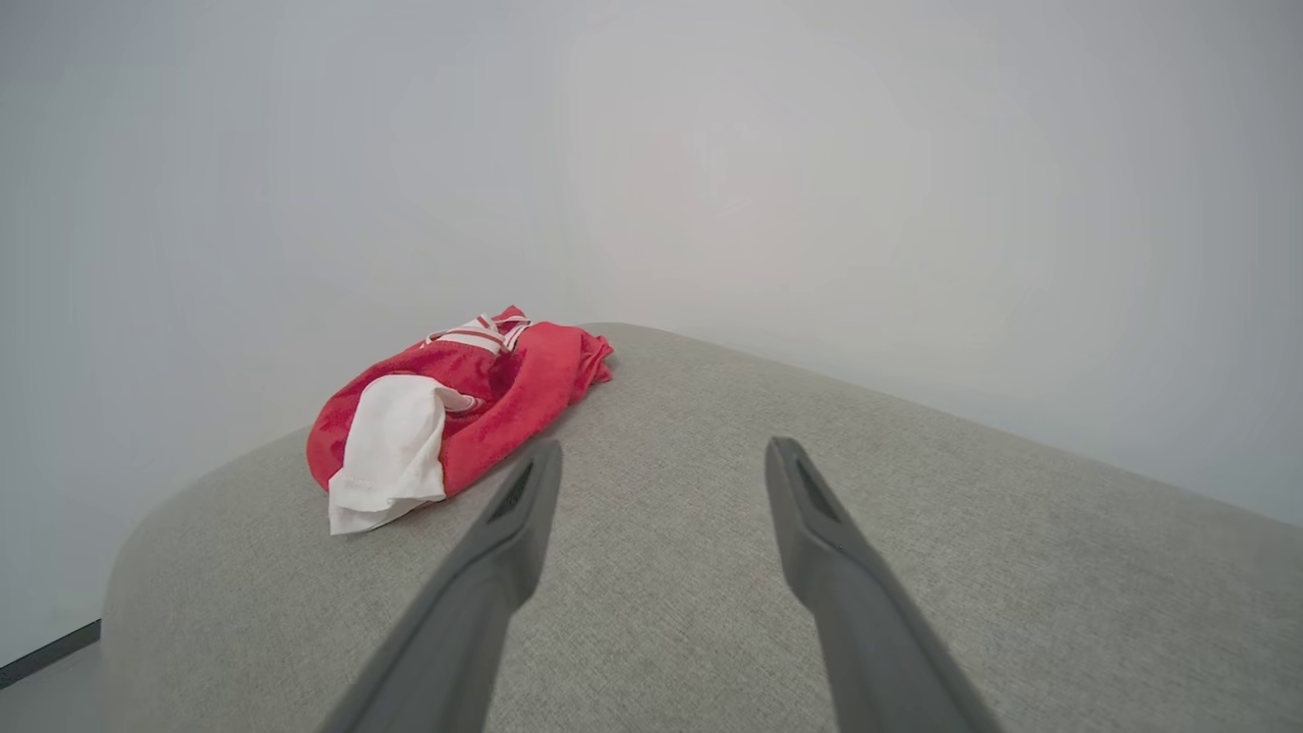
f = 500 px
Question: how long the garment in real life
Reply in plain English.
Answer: Estimated 0.220 meters.

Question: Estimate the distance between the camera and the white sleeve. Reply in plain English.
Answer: That's 0.292 meters.

